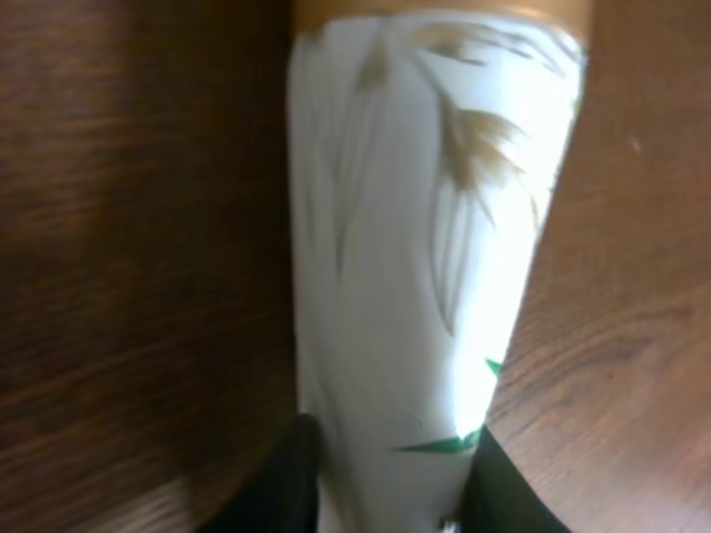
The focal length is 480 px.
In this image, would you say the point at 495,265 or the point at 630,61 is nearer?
the point at 495,265

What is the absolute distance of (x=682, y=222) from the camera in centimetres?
19.5

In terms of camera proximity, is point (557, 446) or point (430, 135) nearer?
point (430, 135)

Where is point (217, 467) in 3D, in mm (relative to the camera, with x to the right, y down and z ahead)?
(-27, 40, 97)

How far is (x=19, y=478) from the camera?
7.9 cm

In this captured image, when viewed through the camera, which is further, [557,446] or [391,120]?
[557,446]

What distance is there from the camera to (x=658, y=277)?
19.0 cm

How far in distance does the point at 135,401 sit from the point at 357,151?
0.059 metres

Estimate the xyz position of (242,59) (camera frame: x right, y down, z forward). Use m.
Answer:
(-0.021, -0.038, 0.089)

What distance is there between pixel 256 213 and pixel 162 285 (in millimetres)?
22

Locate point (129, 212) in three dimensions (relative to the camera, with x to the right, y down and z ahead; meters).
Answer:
(-0.038, -0.009, 0.083)

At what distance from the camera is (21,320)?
7.6cm

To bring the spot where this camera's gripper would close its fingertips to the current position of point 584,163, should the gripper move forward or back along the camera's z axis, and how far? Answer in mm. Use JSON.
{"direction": "forward", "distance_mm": 57}

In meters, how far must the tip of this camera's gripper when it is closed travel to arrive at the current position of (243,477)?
0.029

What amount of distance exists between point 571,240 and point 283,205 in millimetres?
101

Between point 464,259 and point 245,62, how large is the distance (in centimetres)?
5.5

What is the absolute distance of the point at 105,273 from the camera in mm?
82

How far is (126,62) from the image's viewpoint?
0.261ft

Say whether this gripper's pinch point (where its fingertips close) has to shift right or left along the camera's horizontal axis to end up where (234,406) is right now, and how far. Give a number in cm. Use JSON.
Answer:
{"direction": "left", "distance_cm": 2.9}

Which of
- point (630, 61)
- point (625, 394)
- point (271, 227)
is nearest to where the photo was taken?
point (271, 227)

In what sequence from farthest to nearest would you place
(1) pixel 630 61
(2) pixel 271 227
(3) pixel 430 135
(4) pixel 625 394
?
(4) pixel 625 394, (1) pixel 630 61, (2) pixel 271 227, (3) pixel 430 135

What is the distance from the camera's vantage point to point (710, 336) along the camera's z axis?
8.91 inches

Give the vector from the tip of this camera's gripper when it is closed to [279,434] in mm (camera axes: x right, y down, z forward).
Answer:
(-21, 1, 8)

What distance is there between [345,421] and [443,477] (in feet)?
0.058

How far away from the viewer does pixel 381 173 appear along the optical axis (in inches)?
2.78

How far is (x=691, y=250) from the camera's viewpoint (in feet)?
0.667

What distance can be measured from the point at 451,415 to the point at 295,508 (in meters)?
0.026
